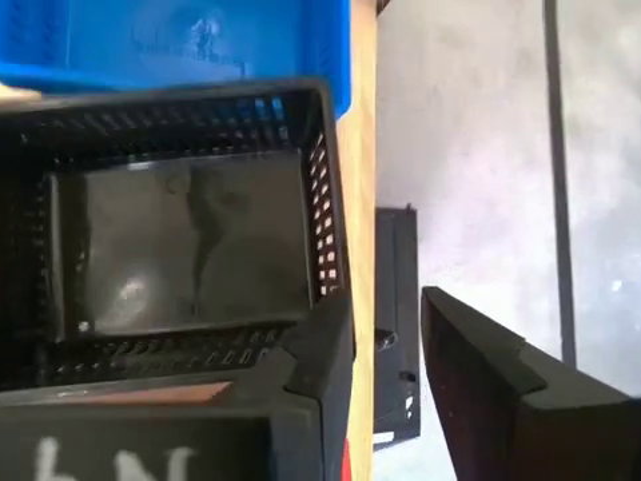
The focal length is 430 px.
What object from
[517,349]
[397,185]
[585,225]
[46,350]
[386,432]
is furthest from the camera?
[585,225]

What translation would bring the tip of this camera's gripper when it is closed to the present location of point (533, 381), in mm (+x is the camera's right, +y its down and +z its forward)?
(15, 3, -46)

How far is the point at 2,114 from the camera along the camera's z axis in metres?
0.174

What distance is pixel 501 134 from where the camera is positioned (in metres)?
1.498

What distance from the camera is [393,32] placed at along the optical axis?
1.400m

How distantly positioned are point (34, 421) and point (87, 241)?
0.220 meters

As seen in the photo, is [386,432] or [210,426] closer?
[210,426]

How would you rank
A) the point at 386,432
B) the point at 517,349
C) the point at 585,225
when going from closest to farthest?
the point at 517,349
the point at 386,432
the point at 585,225

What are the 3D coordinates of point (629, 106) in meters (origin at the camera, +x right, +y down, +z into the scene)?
(1.272, -0.552, 1.700)

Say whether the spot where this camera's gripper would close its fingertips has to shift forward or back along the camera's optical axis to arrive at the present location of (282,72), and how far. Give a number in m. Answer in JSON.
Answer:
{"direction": "forward", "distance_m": 0.150}

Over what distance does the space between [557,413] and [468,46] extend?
5.478 ft

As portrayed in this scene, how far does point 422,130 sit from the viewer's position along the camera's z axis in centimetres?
140.5

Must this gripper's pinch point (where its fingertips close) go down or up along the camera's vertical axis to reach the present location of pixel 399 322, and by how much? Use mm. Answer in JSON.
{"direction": "down", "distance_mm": 146}

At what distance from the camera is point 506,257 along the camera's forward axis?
1.466 metres

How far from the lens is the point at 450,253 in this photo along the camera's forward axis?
140.0 centimetres

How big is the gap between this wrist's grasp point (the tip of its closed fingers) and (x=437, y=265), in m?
1.325

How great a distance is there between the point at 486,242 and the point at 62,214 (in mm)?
1403

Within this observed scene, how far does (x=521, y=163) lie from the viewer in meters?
1.514

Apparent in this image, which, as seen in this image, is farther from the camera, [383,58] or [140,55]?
[383,58]

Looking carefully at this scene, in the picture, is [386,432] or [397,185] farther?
[397,185]

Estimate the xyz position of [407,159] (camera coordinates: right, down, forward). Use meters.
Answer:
(0.282, -0.260, 1.381)

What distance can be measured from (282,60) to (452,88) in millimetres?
1345

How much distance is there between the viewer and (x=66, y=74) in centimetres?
17.8

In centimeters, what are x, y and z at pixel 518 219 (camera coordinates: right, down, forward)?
(70.0, -7.3, 149.1)

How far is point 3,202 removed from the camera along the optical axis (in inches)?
7.93

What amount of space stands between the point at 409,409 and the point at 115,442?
90.7cm

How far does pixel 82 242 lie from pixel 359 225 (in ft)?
0.537
